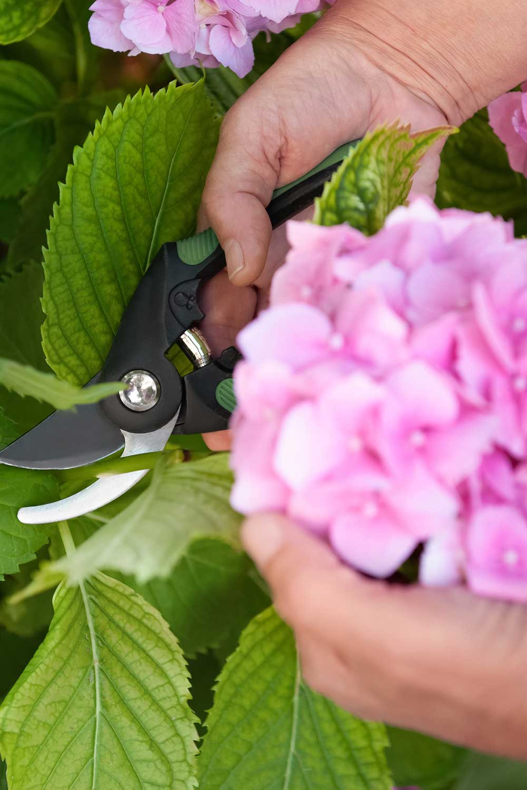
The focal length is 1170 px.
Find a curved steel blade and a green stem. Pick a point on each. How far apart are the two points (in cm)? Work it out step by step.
Curved steel blade: pixel (102, 484), depth ≈ 44.3 cm
Green stem: pixel (110, 467), depth ≈ 43.3 cm
Gap in the image plane ≈ 0.9 cm
Depth gap = 44.3 - 43.3 = 1.0 cm
Straight-line distance = √(gap in the image plane² + depth gap²) = √(0.9² + 1.0²) = 1.3 cm
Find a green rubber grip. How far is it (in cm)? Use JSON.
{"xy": [208, 236], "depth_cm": 43.6}
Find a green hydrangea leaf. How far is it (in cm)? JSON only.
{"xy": [121, 216], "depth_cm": 45.0}
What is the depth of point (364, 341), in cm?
30.2
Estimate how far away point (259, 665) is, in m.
0.42
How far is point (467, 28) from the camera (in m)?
0.48
